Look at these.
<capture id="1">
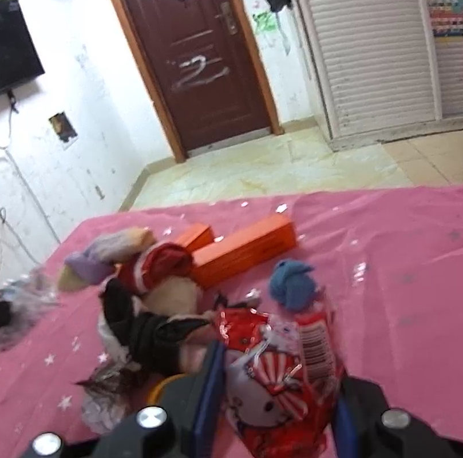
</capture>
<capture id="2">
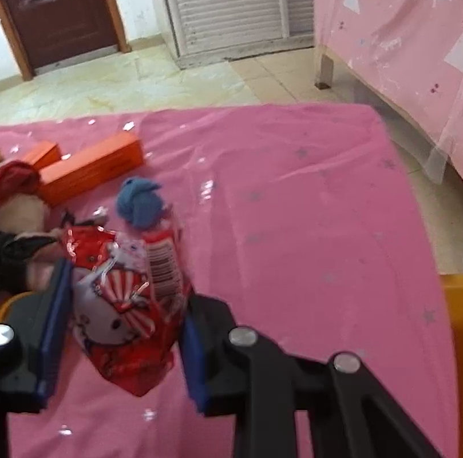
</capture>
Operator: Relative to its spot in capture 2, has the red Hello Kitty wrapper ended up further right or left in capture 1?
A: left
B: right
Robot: B: right
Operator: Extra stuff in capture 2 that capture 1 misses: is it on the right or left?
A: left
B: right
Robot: B: right
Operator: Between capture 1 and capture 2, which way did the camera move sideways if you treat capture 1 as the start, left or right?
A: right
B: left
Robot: A: right
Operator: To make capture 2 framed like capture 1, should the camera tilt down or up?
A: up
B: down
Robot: A: up
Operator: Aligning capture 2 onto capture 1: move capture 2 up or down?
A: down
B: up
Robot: A: down
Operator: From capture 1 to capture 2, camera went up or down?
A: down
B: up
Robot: A: down
